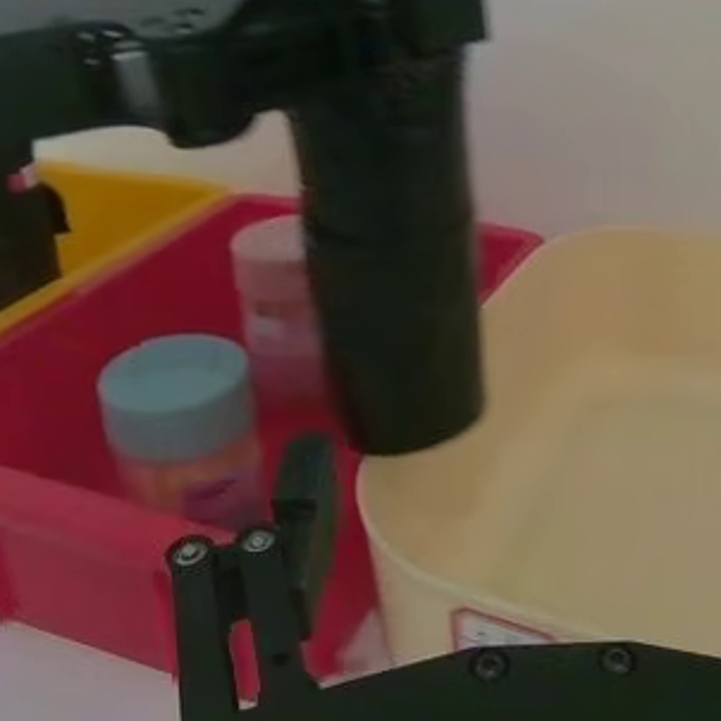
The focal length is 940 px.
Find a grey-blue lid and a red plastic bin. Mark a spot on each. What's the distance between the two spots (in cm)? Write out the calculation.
Grey-blue lid: pixel (175, 395), depth ≈ 30.3 cm
Red plastic bin: pixel (70, 559), depth ≈ 29.2 cm
Difference across the image ≈ 5.8 cm
Depth difference = 30.3 - 29.2 = 1.1 cm
Total distance = √(difference across the image² + depth difference²) = √(5.8² + 1.1²) = 5.9 cm
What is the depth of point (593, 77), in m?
0.485
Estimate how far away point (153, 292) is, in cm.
43.7
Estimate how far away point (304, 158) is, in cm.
23.8
